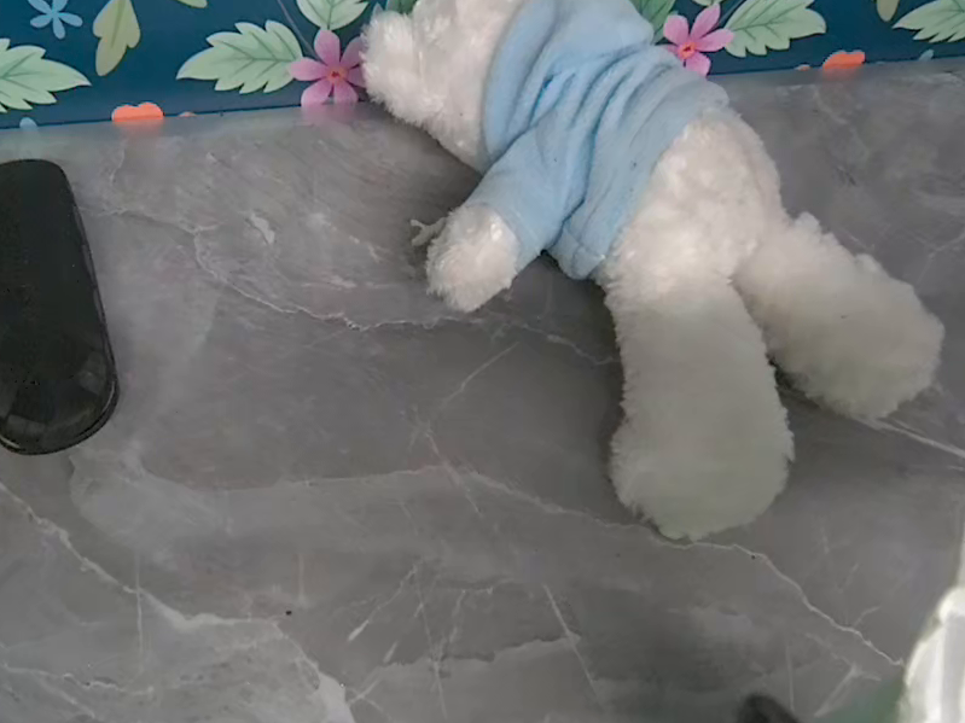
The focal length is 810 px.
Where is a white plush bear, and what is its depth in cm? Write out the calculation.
Position in the image: (733, 286)
Opposite edges: (414, 5), (784, 414)
Size in pixels = sqrt((784 - 414)^2 + (414 - 5)^2) = 552 px
Actual size ≈ 25.6 cm
Depth = focal length * actual size / size in pixels = 810 * 25.6 / 552 = 37.6 cm
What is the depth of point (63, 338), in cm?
37.5
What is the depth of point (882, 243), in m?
0.479
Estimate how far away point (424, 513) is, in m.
0.367
